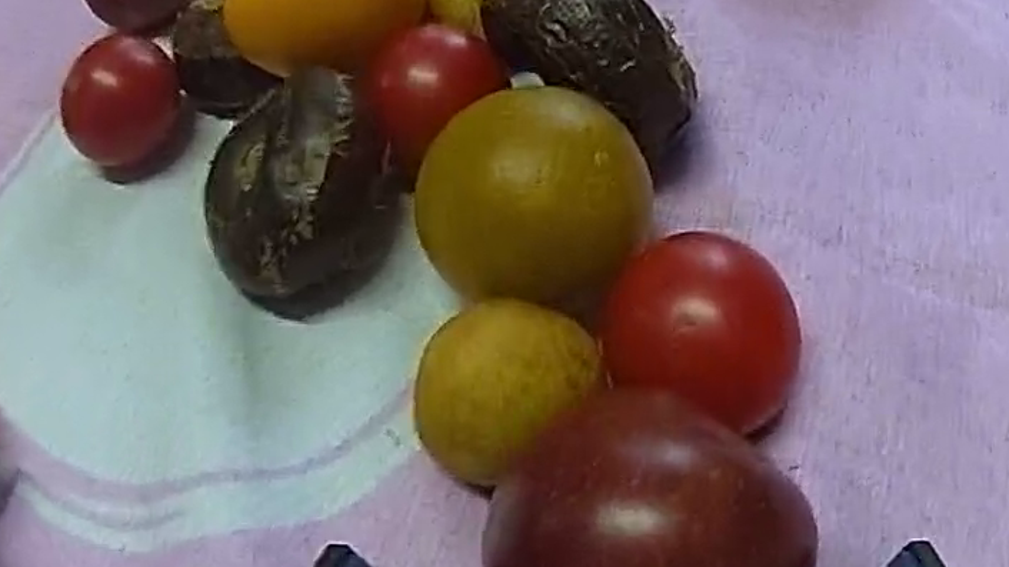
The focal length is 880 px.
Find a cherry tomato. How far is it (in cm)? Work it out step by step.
Location: (702, 320)
Edges: (612, 289), (797, 358)
Span in pixels = sqrt((797 - 612)**2 + (358 - 289)**2) = 197 px
True span ~ 2.8 cm
Depth = focal length * true span / span in pixels = 880 * 2.8 / 197 = 12.5 cm
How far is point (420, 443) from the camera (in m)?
0.13
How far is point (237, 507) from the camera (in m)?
0.13
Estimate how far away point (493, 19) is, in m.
0.16
